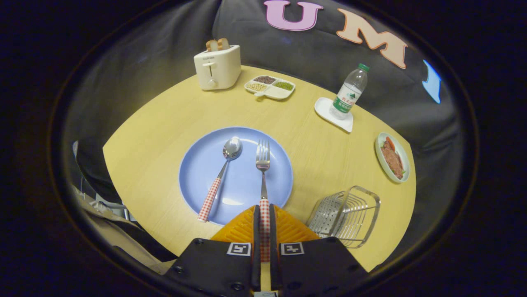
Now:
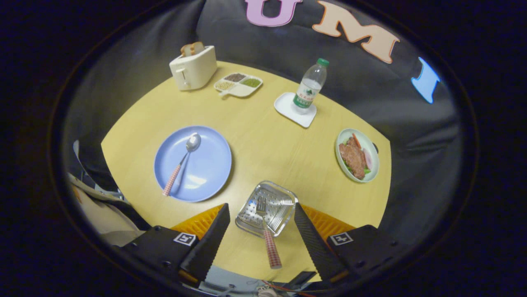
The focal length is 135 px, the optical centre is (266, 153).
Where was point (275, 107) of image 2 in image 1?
[316, 111]
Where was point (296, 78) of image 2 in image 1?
[322, 84]
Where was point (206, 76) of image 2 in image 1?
[234, 76]
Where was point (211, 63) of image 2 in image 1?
[237, 63]
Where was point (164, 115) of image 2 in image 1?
[185, 116]
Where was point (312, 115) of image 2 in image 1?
[351, 120]
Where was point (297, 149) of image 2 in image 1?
[346, 153]
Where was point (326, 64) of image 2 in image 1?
[367, 69]
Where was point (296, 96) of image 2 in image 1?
[338, 100]
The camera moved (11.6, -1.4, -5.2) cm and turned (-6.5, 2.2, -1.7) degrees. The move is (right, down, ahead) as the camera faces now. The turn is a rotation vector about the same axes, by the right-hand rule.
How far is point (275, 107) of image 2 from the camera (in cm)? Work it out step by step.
Match in image 1: (316, 111)
Lens distortion: too large to triangulate
Depth ≈ 41.6 cm
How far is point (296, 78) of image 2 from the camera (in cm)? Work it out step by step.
Match in image 1: (322, 84)
Lens distortion: too large to triangulate
Depth ≈ 54.5 cm
